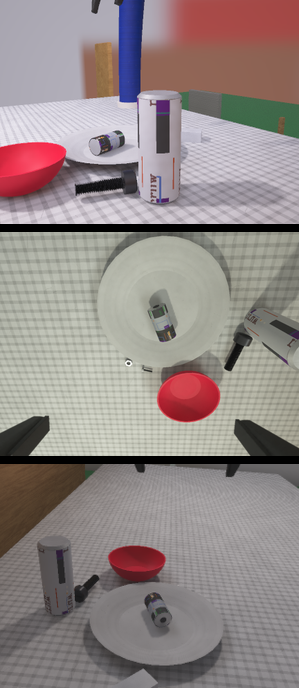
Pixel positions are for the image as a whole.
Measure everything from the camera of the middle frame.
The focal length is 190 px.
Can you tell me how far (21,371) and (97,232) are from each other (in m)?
0.33

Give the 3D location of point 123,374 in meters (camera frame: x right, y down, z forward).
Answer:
(-0.056, 0.065, 0.405)

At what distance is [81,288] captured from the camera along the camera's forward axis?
332mm

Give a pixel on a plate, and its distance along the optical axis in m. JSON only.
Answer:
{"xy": [170, 284], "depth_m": 0.322}

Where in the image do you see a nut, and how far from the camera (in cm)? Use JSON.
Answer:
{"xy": [128, 364], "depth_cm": 39.0}

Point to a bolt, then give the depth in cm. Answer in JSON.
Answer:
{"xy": [145, 370], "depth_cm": 39.2}

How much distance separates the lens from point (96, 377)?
410mm

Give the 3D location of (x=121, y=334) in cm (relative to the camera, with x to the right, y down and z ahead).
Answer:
(-5.3, -1.7, 35.2)

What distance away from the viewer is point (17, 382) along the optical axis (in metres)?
0.42

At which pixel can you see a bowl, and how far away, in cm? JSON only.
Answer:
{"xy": [188, 397], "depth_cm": 42.0}

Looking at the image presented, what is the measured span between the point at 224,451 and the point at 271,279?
43.8 centimetres

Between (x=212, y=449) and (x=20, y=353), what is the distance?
52.0 centimetres

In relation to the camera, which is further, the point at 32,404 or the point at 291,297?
the point at 32,404

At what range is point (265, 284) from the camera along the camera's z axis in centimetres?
32.2

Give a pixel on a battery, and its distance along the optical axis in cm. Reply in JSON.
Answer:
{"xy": [162, 322], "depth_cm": 31.6}

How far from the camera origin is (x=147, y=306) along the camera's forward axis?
1.108 ft

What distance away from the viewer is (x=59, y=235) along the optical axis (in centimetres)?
29.9

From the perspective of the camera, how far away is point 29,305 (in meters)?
0.35

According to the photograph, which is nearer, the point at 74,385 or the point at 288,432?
the point at 74,385

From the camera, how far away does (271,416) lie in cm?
44.3

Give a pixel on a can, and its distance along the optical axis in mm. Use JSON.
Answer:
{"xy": [275, 334], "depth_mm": 259}

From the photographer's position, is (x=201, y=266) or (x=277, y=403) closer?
(x=201, y=266)

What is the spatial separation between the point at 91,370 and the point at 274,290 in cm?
38.1
